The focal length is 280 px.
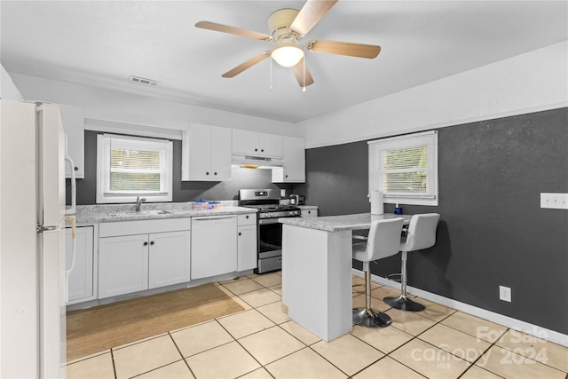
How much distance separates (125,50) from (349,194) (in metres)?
3.17

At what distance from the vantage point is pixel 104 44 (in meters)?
2.39

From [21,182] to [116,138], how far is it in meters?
2.78

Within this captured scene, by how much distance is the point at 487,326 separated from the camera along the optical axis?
258 centimetres

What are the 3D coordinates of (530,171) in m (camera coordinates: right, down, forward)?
(2.13, -0.15, 2.46)

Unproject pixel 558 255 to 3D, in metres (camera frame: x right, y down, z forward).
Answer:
(2.24, 0.54, 2.32)

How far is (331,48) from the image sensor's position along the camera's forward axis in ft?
6.50

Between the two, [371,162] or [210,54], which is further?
[371,162]

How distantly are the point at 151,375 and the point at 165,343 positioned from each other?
0.40 m

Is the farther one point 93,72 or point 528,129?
point 93,72

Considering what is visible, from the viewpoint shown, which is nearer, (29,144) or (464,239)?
(29,144)

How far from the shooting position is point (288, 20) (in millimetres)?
1906

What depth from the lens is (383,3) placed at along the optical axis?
1.86 meters

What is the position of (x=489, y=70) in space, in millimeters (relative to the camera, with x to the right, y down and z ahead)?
(1978, -1145, 2730)

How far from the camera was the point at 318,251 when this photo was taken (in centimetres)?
234

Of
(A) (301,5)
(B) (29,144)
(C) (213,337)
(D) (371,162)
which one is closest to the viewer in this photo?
(B) (29,144)

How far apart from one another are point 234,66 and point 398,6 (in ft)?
5.15

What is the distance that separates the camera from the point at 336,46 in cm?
195

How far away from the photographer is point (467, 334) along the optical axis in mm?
2432

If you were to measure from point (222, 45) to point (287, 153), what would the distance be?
2.47m

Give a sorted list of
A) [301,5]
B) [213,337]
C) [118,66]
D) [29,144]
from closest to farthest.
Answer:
[29,144]
[301,5]
[213,337]
[118,66]

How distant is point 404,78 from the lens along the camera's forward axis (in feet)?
10.2

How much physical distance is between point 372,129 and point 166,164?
113 inches
